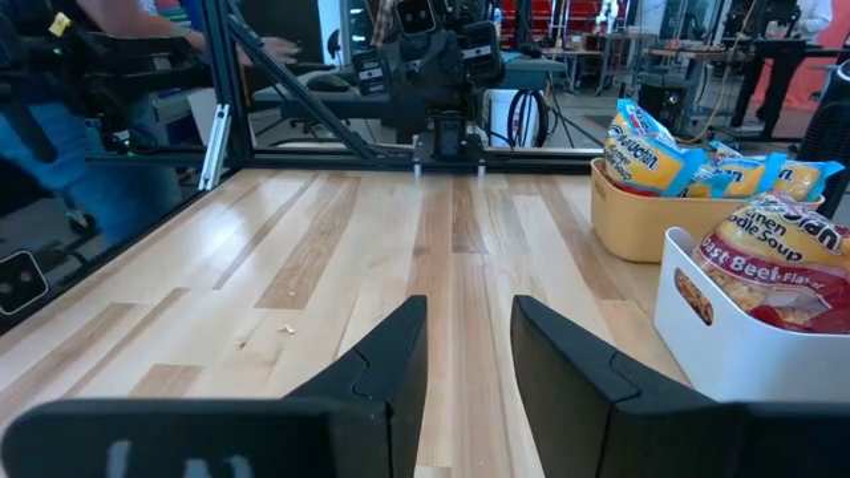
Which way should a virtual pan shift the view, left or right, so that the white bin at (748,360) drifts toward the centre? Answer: Right
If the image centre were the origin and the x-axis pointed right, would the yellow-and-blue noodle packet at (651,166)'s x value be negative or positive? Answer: Positive
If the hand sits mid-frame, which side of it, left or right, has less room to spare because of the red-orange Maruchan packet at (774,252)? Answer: Right
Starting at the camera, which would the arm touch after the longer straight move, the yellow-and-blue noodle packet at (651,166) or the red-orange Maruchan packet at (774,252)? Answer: The yellow-and-blue noodle packet
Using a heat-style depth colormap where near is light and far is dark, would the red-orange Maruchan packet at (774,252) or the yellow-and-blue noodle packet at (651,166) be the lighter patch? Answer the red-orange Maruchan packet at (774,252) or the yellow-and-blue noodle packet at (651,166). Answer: The red-orange Maruchan packet
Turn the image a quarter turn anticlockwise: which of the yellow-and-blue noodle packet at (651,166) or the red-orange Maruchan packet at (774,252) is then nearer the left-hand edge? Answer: The yellow-and-blue noodle packet
